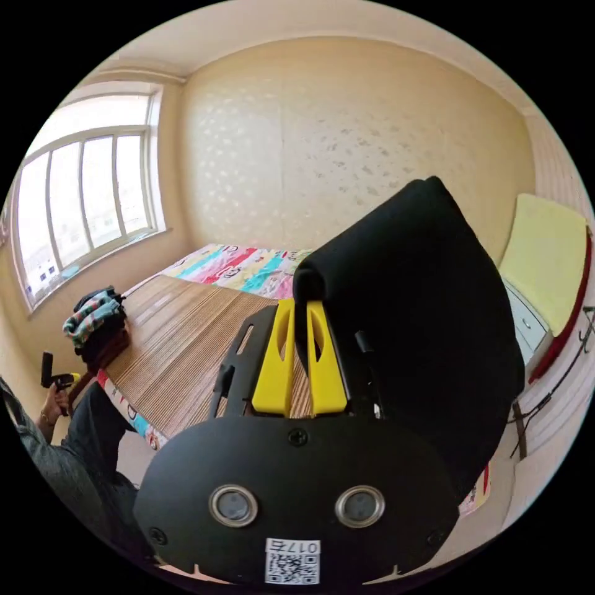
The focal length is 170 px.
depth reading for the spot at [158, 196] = 1.37 metres
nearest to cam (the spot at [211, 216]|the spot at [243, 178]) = the spot at [243, 178]
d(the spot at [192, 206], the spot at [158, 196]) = 0.46 metres
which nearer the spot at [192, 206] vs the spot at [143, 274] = the spot at [143, 274]
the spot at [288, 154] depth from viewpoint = 1.19 metres
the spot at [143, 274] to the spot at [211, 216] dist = 1.03 metres
